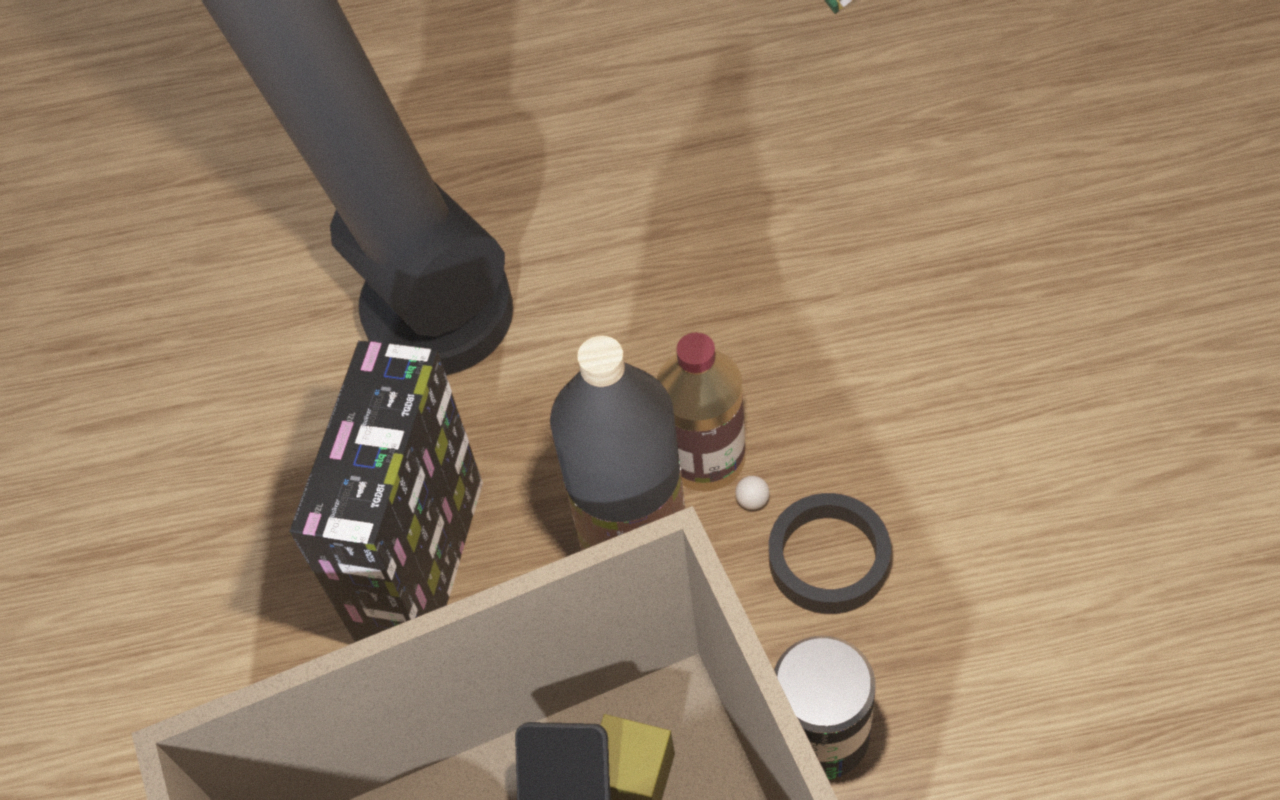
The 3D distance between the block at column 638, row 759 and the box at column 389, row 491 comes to 27.0 cm.
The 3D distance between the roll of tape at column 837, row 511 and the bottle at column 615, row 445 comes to 29.4 cm.
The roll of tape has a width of 9.6 cm.
